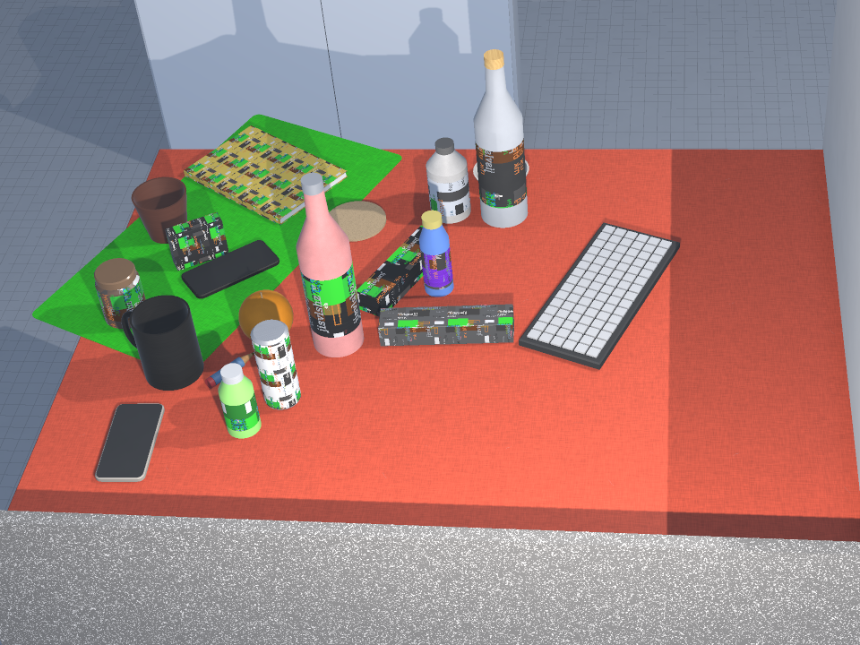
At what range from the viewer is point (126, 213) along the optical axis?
12.367ft

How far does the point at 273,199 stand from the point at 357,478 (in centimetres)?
64.8

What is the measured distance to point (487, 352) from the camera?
7.534 ft

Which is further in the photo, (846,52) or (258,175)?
(258,175)

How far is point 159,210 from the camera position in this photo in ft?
8.182

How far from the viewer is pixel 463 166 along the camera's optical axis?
248.0 centimetres

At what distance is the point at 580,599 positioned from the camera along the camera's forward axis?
1.940m

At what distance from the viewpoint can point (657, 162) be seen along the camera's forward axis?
260.5 cm

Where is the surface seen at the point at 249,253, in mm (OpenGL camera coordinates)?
(-289, 111, -2505)

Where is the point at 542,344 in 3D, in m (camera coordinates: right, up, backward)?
(0.164, -0.032, -2.279)

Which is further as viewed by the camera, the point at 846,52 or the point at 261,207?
the point at 261,207

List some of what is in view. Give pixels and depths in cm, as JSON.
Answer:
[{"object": "phone", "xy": [130, 442], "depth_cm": 220.9}]

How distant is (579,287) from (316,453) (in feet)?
1.601

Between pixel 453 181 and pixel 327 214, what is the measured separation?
35.7cm

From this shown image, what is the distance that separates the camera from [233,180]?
8.690 ft

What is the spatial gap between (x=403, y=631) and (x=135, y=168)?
7.063 feet

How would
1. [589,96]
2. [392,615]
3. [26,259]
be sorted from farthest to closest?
1. [589,96]
2. [26,259]
3. [392,615]

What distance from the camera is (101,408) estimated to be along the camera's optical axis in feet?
7.474
